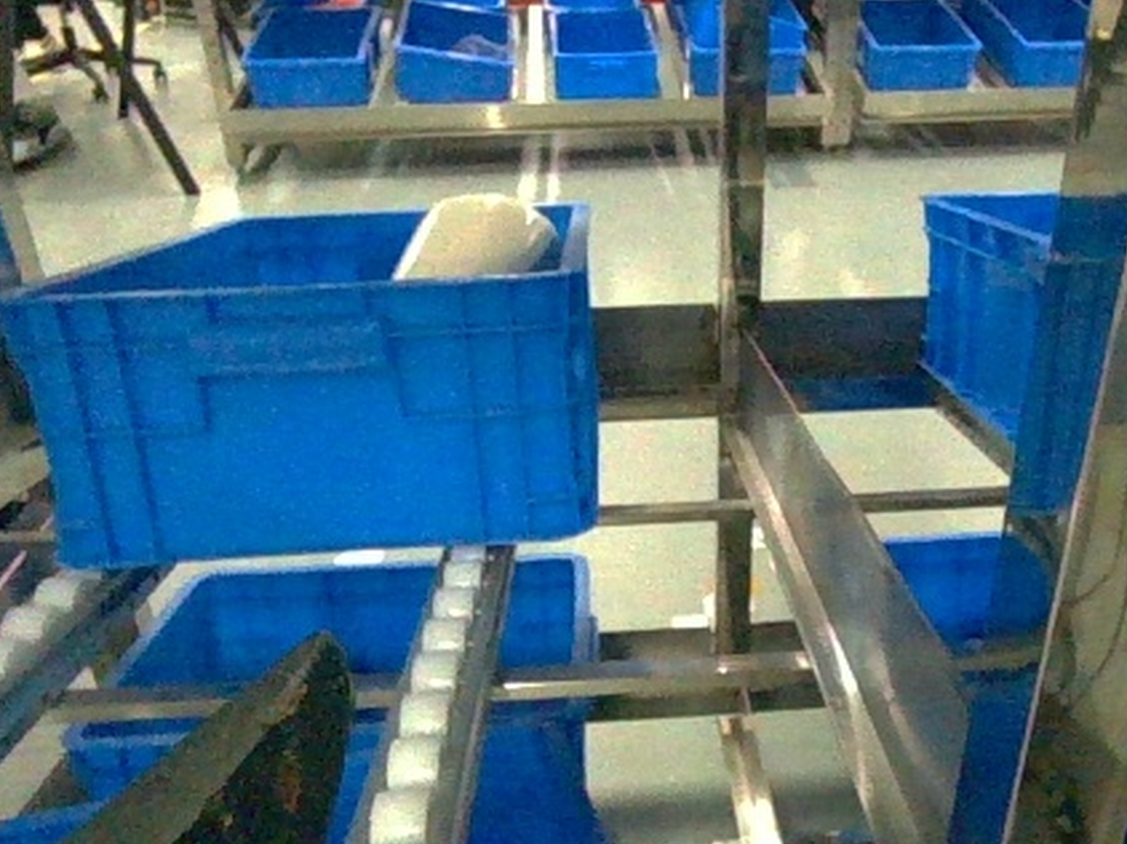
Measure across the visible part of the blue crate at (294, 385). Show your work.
Physical size: about 29.8 cm
Edge pixels: (34, 403), (594, 366)
Size in the image = sqrt((594 - 34)^2 + (403 - 366)^2) = 561 px
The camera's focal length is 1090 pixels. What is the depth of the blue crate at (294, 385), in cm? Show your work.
Depth = focal length * physical size / size in the image = 1090 * 29.8 / 561 = 57.9 cm
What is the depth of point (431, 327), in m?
0.59
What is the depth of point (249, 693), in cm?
8.9
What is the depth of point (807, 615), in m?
0.65
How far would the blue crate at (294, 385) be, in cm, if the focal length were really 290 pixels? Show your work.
Depth = focal length * physical size / size in the image = 290 * 29.8 / 561 = 15.4 cm
